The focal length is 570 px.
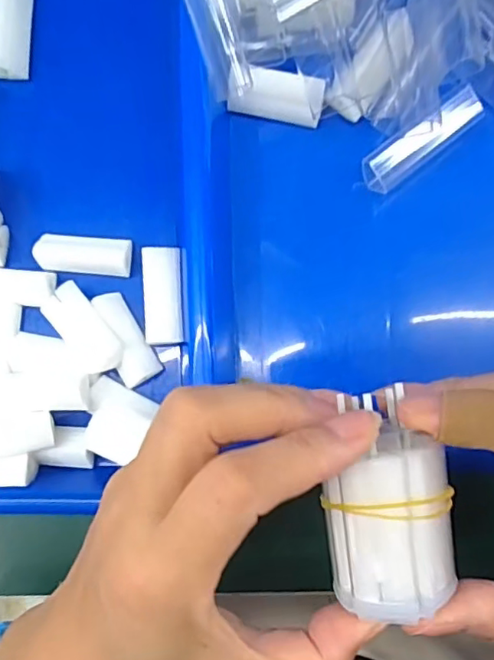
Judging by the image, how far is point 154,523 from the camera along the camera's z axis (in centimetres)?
15.6

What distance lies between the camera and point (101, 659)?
0.548ft

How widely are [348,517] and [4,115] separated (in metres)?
0.263

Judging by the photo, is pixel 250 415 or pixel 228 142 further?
pixel 228 142

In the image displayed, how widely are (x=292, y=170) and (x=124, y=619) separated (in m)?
0.224

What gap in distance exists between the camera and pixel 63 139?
0.305 m

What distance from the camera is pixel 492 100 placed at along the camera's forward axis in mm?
288

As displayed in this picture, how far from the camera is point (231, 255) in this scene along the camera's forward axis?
29.2 cm

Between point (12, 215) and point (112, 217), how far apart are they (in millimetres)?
52

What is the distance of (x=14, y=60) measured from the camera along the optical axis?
295mm

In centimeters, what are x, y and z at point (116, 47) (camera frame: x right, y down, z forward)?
(-6.8, -14.3, 30.9)

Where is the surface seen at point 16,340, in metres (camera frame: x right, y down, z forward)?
(-0.117, 0.006, 0.281)

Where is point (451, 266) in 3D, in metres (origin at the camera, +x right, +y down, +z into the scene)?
(0.100, -0.029, 0.295)

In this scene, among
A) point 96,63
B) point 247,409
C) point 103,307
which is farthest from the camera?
point 96,63

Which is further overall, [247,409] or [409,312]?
[409,312]

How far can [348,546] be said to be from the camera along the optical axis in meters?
0.174

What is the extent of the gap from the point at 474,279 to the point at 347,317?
6.4cm

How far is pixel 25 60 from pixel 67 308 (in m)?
0.129

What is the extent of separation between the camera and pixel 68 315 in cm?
27.0

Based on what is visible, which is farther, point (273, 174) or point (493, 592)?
point (273, 174)

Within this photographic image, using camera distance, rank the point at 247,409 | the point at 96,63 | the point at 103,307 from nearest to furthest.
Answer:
the point at 247,409 < the point at 103,307 < the point at 96,63

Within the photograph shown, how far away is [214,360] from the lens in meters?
0.267

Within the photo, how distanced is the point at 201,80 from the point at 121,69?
0.201 ft
